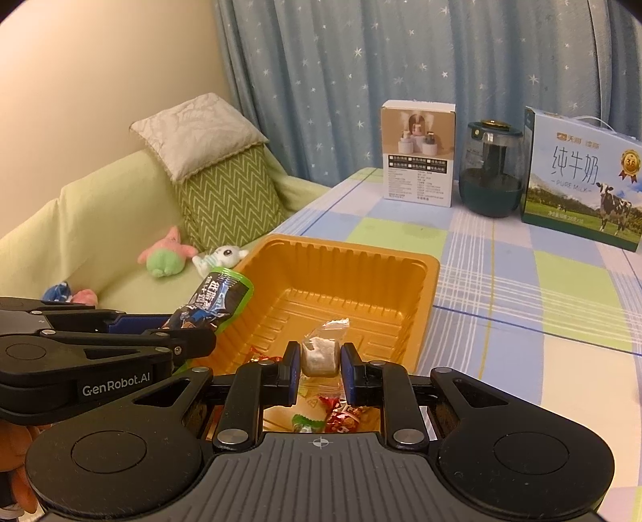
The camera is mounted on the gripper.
Could you estimate how far point (342,251) is from the camera? Roughly is fine.

Around 13 in.

What depth would a depth sensor at the camera report for point (358,378)? Roughly is fine.

Around 4 in.

In this picture, how far from the camera is point (80,241)? Roughly is fine.

Around 34 in.

How far back from the lens is point (565,351)? Roughly is fine.

Around 10 in.

Distance between point (348,278) and point (537,123) please
Roughly is fine.

Around 16 in.

Point (537,123) and point (100,76): which one is nearer to the camera?

Point (537,123).

